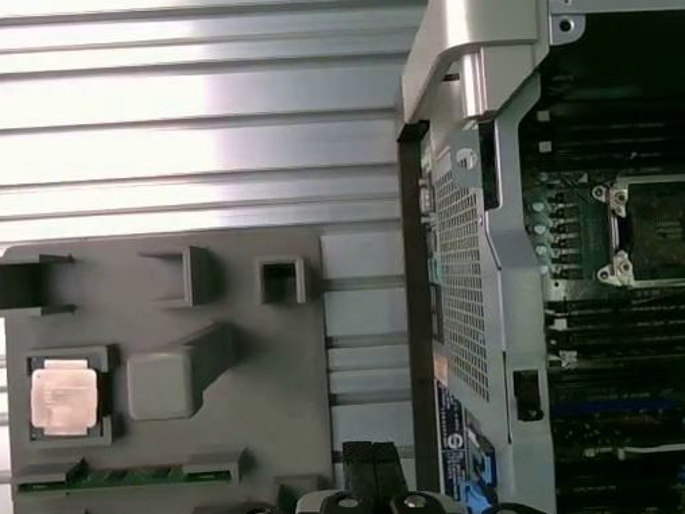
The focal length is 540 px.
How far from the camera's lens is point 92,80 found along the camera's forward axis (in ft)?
1.232

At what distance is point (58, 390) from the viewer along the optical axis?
1.141 ft

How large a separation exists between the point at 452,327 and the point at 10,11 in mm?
376

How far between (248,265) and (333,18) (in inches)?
7.33

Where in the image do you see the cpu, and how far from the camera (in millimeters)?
(62, 397), 348 millimeters

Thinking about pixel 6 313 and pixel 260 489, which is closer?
pixel 6 313

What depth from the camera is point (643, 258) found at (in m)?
0.358

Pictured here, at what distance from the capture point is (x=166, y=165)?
0.375m

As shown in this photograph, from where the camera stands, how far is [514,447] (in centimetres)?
20.6

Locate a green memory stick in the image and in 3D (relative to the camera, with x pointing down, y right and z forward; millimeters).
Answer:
[127,472], at (144, -143, 354)

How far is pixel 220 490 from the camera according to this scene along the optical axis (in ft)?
1.192

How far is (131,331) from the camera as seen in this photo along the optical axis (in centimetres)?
36.5

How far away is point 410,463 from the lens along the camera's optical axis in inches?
14.66

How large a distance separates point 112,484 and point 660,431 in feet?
1.089

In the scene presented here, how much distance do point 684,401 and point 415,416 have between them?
0.178 metres

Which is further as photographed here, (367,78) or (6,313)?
(367,78)

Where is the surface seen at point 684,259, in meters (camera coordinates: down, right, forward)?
(0.002, 0.230, 0.359)

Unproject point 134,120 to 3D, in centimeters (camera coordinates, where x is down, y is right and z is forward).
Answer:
(-9.6, -14.7, 37.5)
